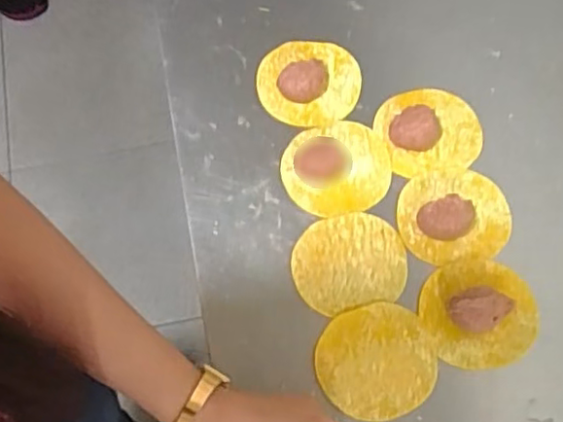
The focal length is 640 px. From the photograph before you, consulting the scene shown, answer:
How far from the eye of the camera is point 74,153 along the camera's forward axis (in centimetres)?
140.5

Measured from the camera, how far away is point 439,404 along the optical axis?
0.444m

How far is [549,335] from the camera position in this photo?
458mm

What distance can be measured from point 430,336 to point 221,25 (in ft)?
1.025

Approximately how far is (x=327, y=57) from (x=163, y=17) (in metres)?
0.152

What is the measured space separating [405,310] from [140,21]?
1.139 meters

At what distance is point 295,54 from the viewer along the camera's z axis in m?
0.548

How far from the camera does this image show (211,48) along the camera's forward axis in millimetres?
555

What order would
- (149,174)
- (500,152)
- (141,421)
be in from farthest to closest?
(149,174)
(141,421)
(500,152)

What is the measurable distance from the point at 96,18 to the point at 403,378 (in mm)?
1255

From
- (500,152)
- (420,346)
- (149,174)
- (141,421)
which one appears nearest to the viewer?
(420,346)

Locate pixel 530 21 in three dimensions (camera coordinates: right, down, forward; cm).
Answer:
(21.2, -16.1, 54.0)

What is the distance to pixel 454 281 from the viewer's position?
1.557 ft

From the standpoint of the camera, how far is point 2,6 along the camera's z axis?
4.971 ft

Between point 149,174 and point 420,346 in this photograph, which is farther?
point 149,174

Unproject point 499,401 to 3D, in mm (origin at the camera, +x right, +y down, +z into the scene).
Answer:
(152, 133, 444)

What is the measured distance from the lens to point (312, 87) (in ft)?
1.704

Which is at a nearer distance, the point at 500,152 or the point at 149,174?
the point at 500,152

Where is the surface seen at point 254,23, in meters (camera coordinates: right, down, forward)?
(-0.024, -0.166, 0.570)

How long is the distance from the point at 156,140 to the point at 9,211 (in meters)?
1.000

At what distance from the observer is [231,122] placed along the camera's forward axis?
0.527 metres

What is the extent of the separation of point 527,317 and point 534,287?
0.97 inches

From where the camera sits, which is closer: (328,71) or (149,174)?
(328,71)
